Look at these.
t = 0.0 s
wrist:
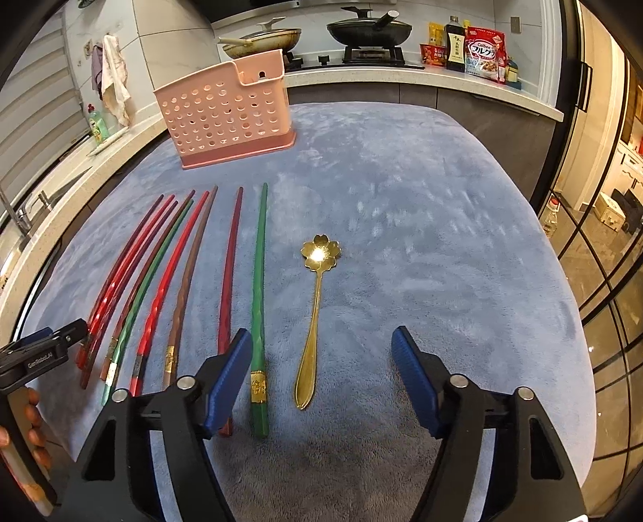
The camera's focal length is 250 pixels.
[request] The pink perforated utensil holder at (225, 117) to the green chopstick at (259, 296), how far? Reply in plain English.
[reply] Straight-line distance, the pink perforated utensil holder at (225, 117) to the green chopstick at (259, 296): 25.8 centimetres.
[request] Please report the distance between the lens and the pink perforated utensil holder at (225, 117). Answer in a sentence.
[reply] Relative to the camera, the pink perforated utensil holder at (225, 117) sits at a depth of 26.7 centimetres.
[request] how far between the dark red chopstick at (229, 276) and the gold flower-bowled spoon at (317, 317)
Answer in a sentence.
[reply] The direct distance between the dark red chopstick at (229, 276) and the gold flower-bowled spoon at (317, 317) works out to 7.6 centimetres.
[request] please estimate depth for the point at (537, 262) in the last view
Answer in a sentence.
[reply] The distance from the camera to the point at (537, 262) in the last view is 16.1 centimetres.
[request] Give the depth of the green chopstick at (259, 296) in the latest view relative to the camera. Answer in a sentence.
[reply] The camera is separated from the green chopstick at (259, 296) in the latest view by 16.7 centimetres.
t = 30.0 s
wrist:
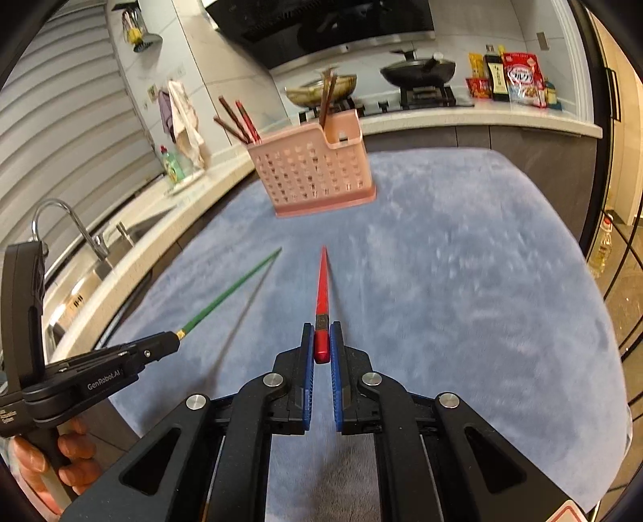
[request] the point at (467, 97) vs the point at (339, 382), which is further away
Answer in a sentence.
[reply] Looking at the point at (467, 97) and the point at (339, 382), the one further back is the point at (467, 97).
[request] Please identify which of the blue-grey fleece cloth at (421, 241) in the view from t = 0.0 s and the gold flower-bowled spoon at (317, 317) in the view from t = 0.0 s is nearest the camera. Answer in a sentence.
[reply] For the blue-grey fleece cloth at (421, 241) in the view from t = 0.0 s versus the gold flower-bowled spoon at (317, 317) in the view from t = 0.0 s, closer to the camera is the gold flower-bowled spoon.
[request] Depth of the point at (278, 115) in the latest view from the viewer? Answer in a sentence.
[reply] The range from the camera to the point at (278, 115) in the latest view is 116.8 centimetres.
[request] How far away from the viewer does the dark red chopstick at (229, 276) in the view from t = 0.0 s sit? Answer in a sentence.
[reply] The distance between the lens and the dark red chopstick at (229, 276) in the view from t = 0.0 s is 18.2 centimetres.
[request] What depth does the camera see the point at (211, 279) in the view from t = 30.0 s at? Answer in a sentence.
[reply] The depth of the point at (211, 279) in the view from t = 30.0 s is 36.2 centimetres.
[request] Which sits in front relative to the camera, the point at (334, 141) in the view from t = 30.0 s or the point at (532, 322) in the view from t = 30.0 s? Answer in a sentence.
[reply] Comparing the point at (334, 141) in the view from t = 30.0 s and the point at (532, 322) in the view from t = 30.0 s, the smaller distance from the camera belongs to the point at (532, 322) in the view from t = 30.0 s.
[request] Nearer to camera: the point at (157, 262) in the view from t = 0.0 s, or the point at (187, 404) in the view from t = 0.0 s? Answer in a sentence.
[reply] In the comparison between the point at (157, 262) in the view from t = 0.0 s and the point at (187, 404) in the view from t = 0.0 s, the closer to the camera is the point at (187, 404) in the view from t = 0.0 s.
